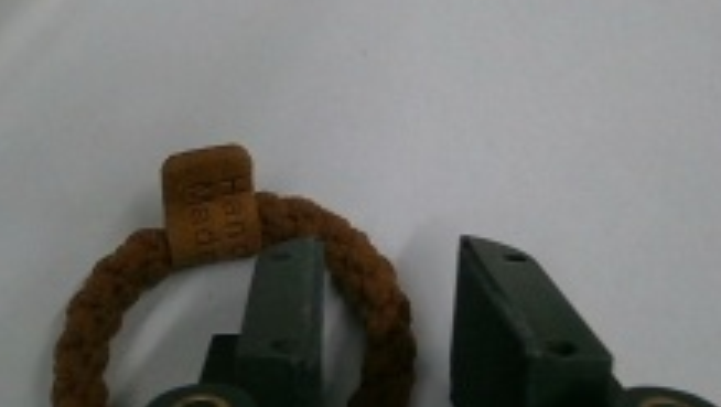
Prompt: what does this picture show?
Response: a brown braided loop with a small tag on it lies on a plain pale surface, with two dark gripper jaws reaching in from the bottom.

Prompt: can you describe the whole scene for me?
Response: a brown, rope-like ring sits on a smooth whitish surface, partly cut off by the bottom of the frame. a brown tag with lettering is wrapped around the top of it. two dark gripper fingers come up from the bottom edge, with one of them in front of the ring.

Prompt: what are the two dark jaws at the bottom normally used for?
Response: they're used for gripping and picking things up.

Prompt: i need the depth for the square tag at x=210, y=206
[metres]
Response: 0.114 metres

Prompt: What is the true 3D distance from the surface at x=464, y=31 to the surface at x=577, y=160, in metres?
Response: 0.033 metres

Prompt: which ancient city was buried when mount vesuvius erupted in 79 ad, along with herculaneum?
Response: pompeii was buried in that eruption.

Prompt: How far apart, point to point, are the square tag at x=210, y=206 and the surface at x=236, y=28, in metres?
Response: 0.039 metres

